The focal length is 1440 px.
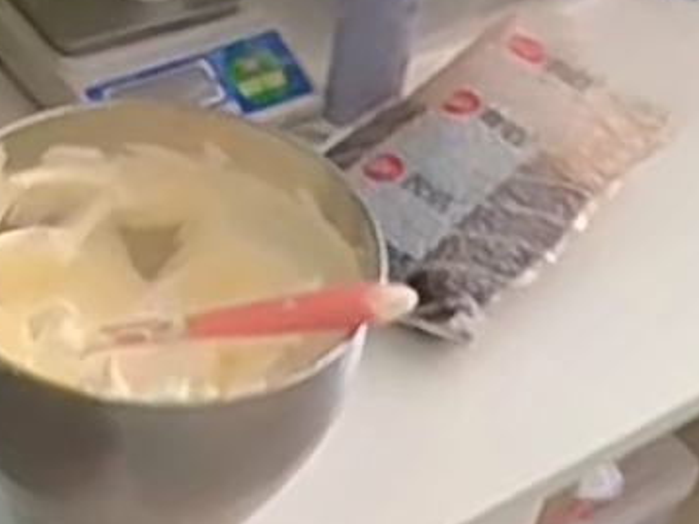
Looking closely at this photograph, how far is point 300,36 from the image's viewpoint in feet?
4.32

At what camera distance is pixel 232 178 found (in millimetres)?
902

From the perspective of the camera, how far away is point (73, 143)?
86.7cm

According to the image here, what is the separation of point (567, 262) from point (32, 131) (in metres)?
0.45

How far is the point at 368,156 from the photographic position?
111.2cm

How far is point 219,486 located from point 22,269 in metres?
0.19

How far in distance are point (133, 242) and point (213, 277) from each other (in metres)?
0.08

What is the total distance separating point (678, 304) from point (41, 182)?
0.50 metres

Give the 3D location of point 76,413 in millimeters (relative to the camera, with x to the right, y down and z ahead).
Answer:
(-148, 83, 773)

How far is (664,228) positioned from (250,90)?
0.35m

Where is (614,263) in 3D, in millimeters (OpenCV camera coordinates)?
(195, 3, 1144)

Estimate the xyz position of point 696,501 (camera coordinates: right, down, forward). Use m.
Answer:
(0.462, 0.329, 2.061)

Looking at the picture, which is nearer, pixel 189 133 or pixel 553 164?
pixel 189 133

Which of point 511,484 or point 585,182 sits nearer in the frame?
point 511,484

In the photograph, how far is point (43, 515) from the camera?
0.80 meters

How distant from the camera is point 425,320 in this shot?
1.02 meters

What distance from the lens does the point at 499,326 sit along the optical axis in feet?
3.44

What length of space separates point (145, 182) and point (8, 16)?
1.326ft

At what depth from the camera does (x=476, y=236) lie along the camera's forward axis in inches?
42.23

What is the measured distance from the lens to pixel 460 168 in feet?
3.62
